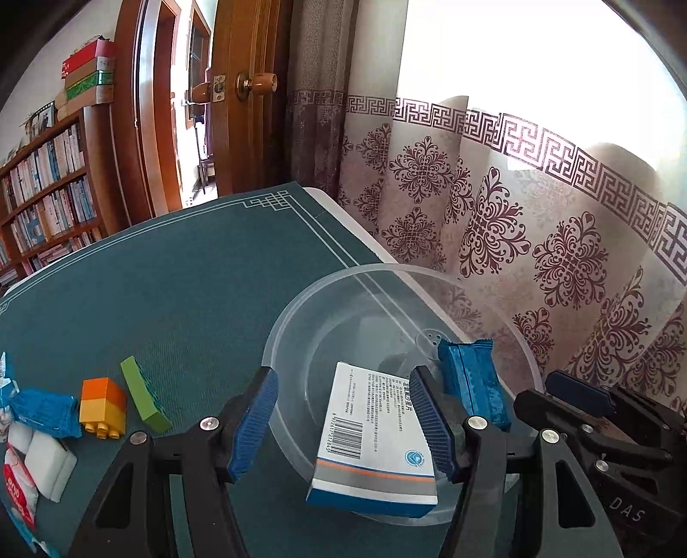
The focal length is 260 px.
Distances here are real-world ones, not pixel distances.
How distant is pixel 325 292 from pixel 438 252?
30.3 centimetres

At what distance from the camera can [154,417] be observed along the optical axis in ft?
0.447

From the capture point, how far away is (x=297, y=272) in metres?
0.292

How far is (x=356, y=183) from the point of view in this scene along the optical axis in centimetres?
67.2

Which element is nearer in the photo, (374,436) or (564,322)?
(374,436)

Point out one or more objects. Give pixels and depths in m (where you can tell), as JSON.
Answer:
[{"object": "red-white packet", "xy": [17, 485]}, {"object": "orange-yellow brick", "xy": [103, 406]}, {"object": "white medicine box", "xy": [374, 434], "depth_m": 0.132}, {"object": "clear plastic bowl", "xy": [301, 301]}, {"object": "patterned curtain", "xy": [515, 215], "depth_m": 0.242}, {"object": "blue snack packet", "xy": [472, 382], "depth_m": 0.184}]

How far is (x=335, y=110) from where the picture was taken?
0.604 meters

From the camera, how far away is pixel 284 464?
0.501ft

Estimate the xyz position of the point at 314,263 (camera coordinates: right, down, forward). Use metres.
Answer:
(-0.037, -0.045, 0.306)

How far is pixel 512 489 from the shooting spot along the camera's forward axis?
0.138 metres

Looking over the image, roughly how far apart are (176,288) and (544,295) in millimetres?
482

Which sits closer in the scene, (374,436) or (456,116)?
(374,436)

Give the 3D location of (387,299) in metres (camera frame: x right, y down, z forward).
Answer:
(0.042, -0.003, 0.266)

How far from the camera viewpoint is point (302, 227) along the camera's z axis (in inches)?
14.19

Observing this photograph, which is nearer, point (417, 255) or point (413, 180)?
point (413, 180)

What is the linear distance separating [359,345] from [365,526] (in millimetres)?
149

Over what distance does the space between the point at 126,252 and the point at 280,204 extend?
0.865ft

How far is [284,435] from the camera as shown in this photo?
0.450 ft
